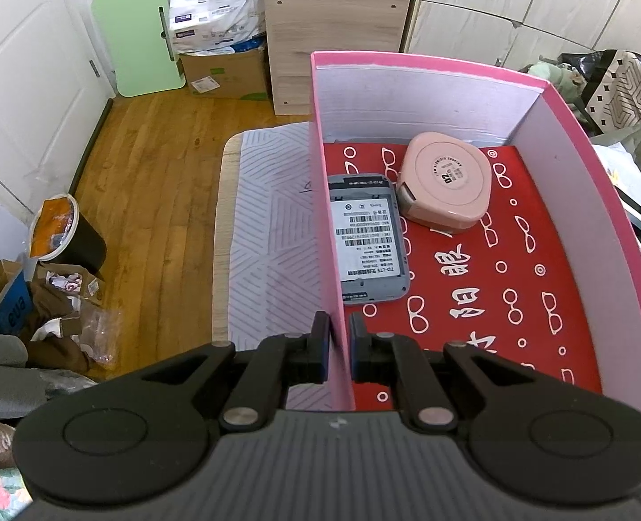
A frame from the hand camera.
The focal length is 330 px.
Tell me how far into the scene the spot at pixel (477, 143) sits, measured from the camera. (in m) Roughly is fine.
0.28 m
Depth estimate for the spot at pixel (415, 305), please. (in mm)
229 mm
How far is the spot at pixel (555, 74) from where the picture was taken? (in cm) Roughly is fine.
79 cm
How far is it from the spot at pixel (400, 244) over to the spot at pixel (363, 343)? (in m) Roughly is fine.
0.15 m
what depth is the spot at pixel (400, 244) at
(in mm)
238 mm
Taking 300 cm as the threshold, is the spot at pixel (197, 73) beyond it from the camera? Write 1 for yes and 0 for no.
0
